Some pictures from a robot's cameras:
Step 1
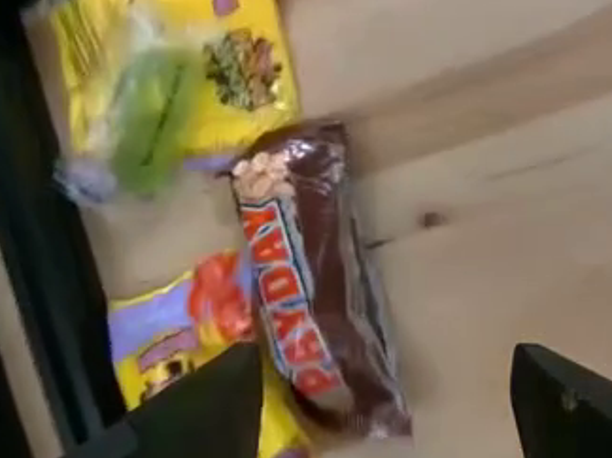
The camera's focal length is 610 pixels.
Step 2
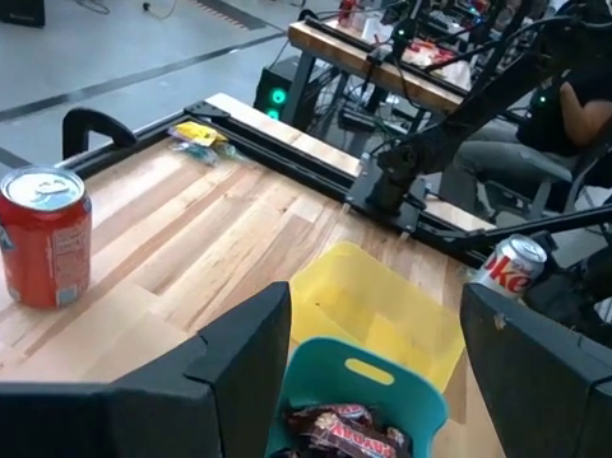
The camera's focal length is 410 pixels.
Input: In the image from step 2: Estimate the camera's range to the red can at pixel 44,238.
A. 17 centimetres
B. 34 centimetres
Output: B. 34 centimetres
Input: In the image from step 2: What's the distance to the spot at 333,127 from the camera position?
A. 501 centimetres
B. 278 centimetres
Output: B. 278 centimetres
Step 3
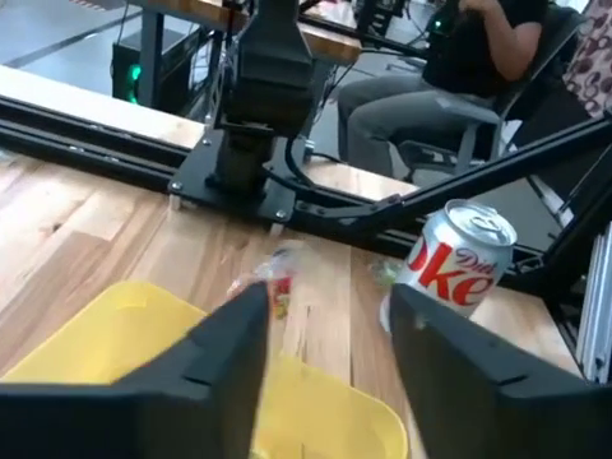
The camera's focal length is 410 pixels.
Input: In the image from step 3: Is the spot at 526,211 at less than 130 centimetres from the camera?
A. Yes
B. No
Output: B. No
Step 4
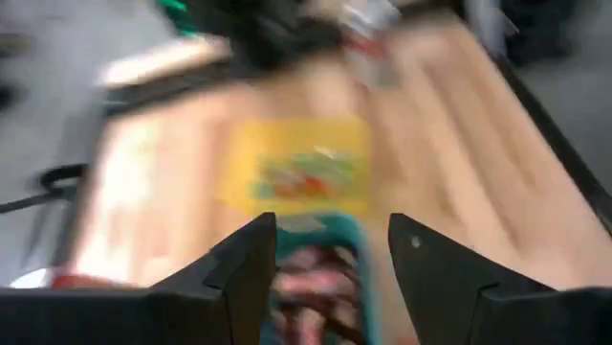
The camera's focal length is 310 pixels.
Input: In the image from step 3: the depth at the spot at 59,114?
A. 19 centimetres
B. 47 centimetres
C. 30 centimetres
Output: B. 47 centimetres
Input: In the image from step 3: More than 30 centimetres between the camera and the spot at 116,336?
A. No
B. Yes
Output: A. No
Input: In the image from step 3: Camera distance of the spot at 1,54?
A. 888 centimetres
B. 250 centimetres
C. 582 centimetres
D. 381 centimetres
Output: B. 250 centimetres
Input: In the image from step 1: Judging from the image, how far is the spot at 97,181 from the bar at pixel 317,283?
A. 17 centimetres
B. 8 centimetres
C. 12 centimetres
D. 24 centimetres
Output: B. 8 centimetres
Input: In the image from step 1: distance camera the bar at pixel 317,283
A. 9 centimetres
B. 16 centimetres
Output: B. 16 centimetres
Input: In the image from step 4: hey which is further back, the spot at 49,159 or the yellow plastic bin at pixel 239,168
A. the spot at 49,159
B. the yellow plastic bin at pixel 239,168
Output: A. the spot at 49,159
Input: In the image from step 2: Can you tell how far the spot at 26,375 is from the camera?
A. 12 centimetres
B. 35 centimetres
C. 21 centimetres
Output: B. 35 centimetres
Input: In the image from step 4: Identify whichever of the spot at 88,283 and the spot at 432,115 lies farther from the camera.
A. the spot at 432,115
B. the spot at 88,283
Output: A. the spot at 432,115
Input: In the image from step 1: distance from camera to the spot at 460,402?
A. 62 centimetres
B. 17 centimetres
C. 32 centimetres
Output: B. 17 centimetres
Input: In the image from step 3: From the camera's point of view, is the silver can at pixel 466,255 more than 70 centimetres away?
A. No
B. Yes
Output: A. No
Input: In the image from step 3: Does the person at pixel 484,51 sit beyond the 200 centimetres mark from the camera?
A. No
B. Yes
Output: A. No
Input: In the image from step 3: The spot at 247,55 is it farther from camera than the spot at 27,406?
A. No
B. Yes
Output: B. Yes
